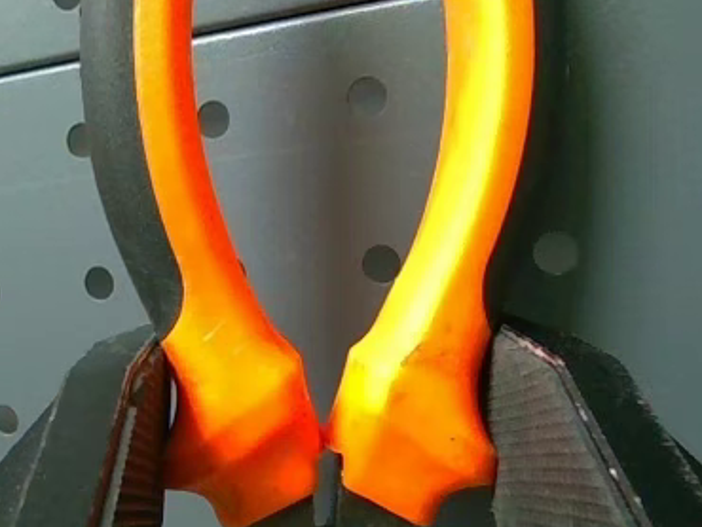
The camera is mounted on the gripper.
| the spot at (264, 97) depth (from camera) | 12.0 cm |
| nearer to lens (the spot at (395, 482) / the spot at (685, 512)) | the spot at (685, 512) |
| camera depth of the spot at (257, 156) | 12.2 cm |
| distance camera to the spot at (682, 522) | 6.3 cm |
| camera-to-spot at (162, 209) distance | 7.9 cm |
| viewer distance to the spot at (95, 10) | 7.7 cm |
